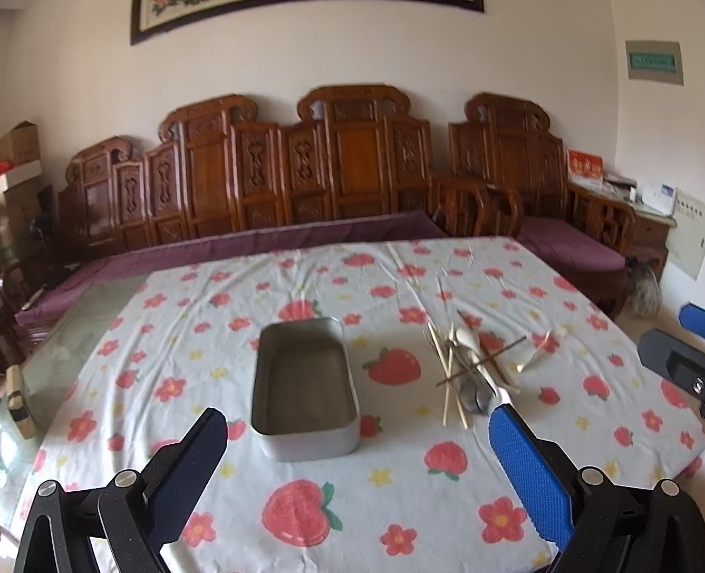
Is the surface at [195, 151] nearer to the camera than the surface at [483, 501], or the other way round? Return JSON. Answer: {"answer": "surface at [483, 501]"}
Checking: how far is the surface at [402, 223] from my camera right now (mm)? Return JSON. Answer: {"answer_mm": 1325}
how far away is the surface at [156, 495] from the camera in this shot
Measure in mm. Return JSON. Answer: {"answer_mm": 57}
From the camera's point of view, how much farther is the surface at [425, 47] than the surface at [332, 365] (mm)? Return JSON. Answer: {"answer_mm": 773}
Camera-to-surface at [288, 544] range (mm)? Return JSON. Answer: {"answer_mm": 232}
